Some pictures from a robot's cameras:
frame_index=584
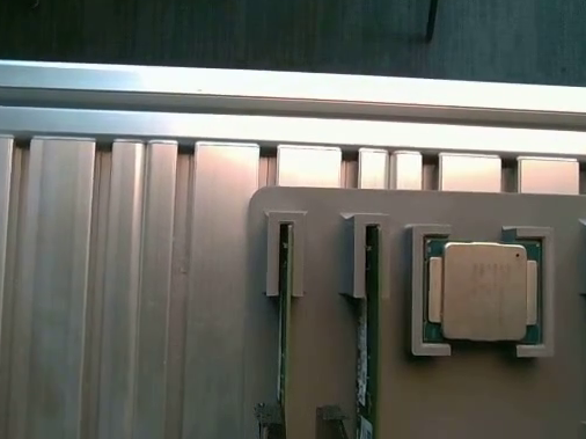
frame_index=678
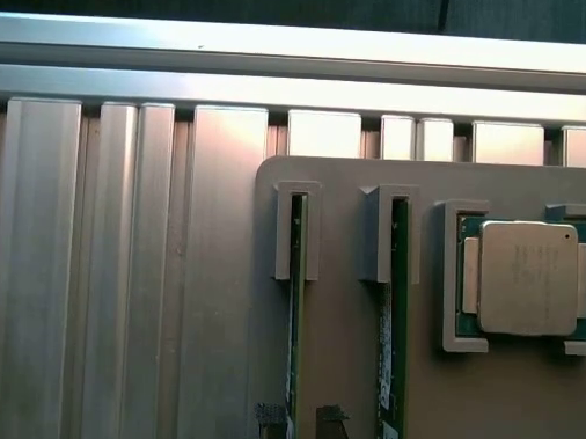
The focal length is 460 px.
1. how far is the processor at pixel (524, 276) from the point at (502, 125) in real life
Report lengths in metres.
0.07
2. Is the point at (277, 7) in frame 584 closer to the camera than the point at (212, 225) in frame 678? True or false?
False
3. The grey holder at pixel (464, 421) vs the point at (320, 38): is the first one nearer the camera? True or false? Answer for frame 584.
True
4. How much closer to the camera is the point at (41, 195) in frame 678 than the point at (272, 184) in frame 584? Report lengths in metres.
0.04
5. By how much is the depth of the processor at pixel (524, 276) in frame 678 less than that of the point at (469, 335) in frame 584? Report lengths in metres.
0.03
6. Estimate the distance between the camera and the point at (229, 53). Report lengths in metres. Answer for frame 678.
0.20
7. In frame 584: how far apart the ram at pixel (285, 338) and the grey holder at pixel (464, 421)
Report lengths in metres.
0.10
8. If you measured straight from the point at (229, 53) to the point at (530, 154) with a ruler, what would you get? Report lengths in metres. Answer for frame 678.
0.14
